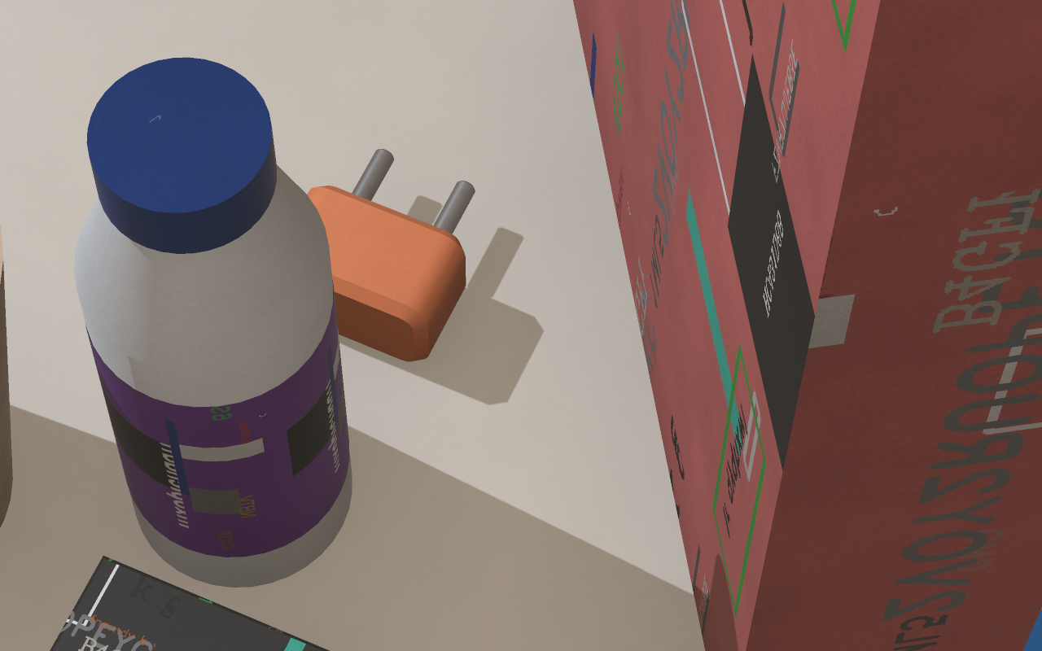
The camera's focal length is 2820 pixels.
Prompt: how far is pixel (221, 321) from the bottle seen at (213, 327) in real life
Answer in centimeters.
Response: 0.2

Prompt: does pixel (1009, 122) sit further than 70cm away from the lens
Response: no

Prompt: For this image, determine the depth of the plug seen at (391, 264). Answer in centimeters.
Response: 57.4

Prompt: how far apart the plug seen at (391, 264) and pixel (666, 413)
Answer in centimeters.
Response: 6.3

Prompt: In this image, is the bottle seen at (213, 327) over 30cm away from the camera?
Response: yes

